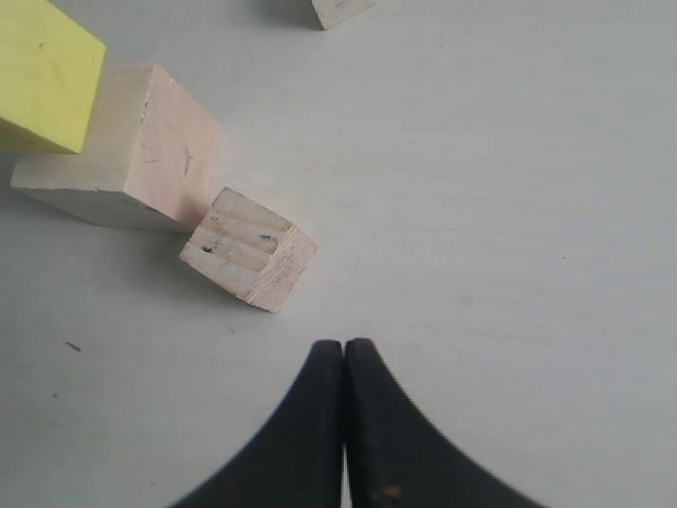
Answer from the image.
In pixel coordinates where y counts downward from the top row, which of the grooved cube @ (249, 249) or the large cube @ (127, 149) has the smaller y value? Answer: the large cube
Which way would a fan aimed from the large cube @ (127, 149) at the grooved cube @ (249, 249) push the air, right or left as seen by the camera? Answer: right
Would shoving the large cube @ (127, 149) leftward bring it closer to the middle of the picture? Answer: no
Pulling a blind down over this picture from the top, which disappears first: the grooved cube @ (249, 249) or the large cube @ (127, 149)? Answer: the large cube
